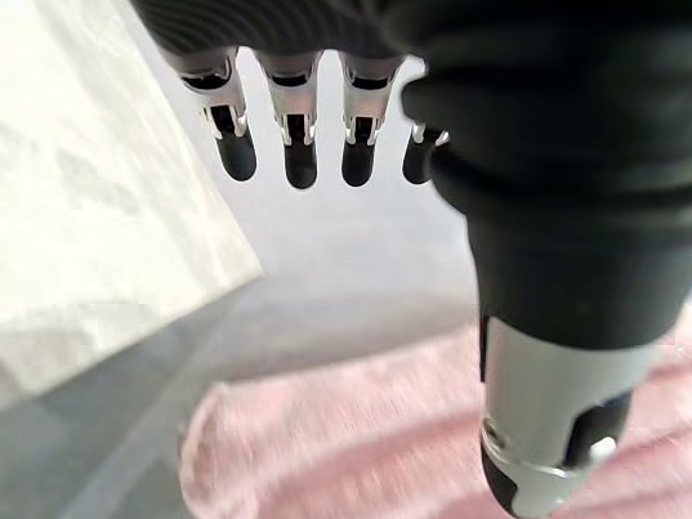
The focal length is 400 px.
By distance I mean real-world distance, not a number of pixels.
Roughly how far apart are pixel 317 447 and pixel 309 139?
22.6 centimetres

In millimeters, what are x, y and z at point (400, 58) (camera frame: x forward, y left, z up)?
(115, -15, 57)

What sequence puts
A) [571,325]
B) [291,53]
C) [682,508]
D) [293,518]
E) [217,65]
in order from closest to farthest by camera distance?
[571,325]
[291,53]
[217,65]
[682,508]
[293,518]

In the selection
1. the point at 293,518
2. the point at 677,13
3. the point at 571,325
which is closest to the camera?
the point at 677,13

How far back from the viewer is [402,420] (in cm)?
28.4

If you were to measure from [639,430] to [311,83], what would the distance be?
286 mm

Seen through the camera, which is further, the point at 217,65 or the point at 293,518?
the point at 293,518

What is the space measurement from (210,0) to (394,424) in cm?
27.3

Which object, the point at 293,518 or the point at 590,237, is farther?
the point at 293,518

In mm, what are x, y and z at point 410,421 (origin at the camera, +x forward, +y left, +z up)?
(283, -45, -114)

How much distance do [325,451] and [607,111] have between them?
30.2cm

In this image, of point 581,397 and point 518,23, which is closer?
point 518,23

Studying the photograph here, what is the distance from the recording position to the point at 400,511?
302 millimetres

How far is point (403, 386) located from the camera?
28.8 cm

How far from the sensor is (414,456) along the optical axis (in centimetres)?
28.6

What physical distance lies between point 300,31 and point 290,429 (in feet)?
0.909

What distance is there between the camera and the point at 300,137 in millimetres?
175

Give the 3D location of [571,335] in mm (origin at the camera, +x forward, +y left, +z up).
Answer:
(64, -36, -12)

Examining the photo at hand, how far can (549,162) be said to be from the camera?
5.3cm

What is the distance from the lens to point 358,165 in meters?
0.179

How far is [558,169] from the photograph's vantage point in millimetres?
53

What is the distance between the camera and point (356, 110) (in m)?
0.157

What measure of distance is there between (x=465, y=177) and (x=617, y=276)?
2.5 centimetres
